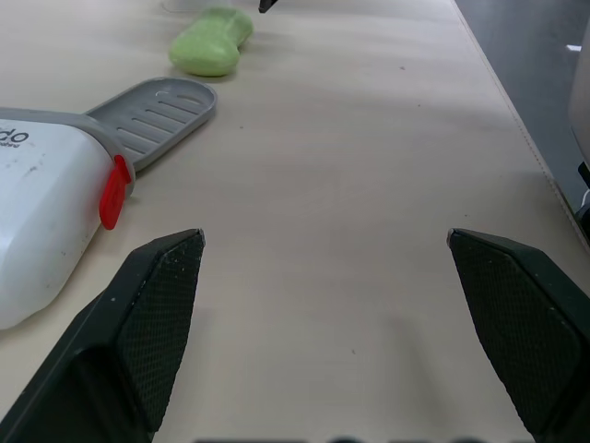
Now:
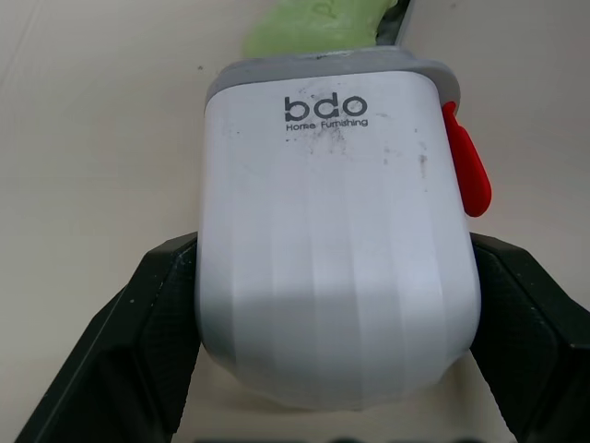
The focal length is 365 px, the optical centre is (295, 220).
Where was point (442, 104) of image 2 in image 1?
[125, 164]
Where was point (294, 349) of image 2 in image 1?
out of view
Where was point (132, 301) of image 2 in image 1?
on the gripper
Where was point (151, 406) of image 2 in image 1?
on the gripper
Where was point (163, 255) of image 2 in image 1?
on the gripper
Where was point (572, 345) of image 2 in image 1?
on the gripper
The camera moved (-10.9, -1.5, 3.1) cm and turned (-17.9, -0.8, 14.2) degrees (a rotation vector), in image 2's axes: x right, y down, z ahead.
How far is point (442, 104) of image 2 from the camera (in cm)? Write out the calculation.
Match in image 1: (125, 164)
Lens distortion: small
Corrected for the turn = (125, 164) rotated by (17.9, 0.8, -14.2) degrees = (93, 88)
Parallax in x = 93 − 442 = -349 px
Pixels from centre = 93 − 295 = -202 px
Depth = (focal length × move right − pixels from centre × move ahead) / parallax = (365 × (-10.9) − (-202) × 3.1) / (-349) = (-3978.5 − (-626.2)) / (-349) = -3352.3 / (-349) = 9.6 cm
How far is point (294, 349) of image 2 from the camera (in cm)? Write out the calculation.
Match in image 1: out of view, so can't triangulate
Depth ≈ 6.6 cm
